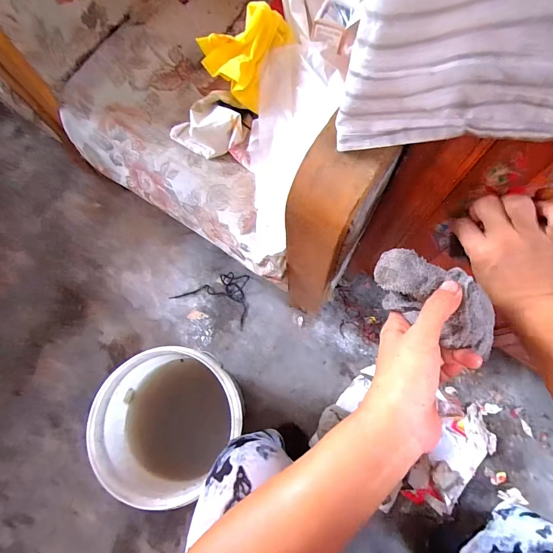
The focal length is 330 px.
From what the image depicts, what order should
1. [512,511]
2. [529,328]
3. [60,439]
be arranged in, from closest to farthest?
[529,328] < [512,511] < [60,439]

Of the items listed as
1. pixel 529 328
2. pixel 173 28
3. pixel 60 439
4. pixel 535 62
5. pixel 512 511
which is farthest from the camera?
pixel 60 439

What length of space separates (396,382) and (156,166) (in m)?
0.585

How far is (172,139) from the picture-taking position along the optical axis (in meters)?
0.642

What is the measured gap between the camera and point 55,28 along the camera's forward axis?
601 mm

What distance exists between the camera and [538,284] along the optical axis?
1.096 ft

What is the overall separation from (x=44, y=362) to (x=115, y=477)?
37.0cm

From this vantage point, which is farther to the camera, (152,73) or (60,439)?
(60,439)

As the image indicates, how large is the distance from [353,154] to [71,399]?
85.4 centimetres

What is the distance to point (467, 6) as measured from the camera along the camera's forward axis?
0.683ft

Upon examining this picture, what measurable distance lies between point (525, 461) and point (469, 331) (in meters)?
0.687

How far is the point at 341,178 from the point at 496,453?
2.491 feet

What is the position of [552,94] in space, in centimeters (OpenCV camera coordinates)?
(20.1, -13.3, 24.3)

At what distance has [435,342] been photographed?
0.849 feet

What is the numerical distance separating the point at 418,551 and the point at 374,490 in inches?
25.14

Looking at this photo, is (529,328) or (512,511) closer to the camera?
(529,328)

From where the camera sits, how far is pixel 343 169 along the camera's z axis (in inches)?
13.66

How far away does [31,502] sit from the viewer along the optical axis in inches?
29.39

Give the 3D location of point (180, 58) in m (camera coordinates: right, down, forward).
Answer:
(-0.204, -0.462, 0.706)

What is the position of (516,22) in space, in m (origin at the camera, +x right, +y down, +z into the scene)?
(0.153, -0.162, 0.213)

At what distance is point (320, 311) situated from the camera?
2.794ft

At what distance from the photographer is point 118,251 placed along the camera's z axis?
914 mm

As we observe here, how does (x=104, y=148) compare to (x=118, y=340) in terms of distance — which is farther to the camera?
(x=118, y=340)
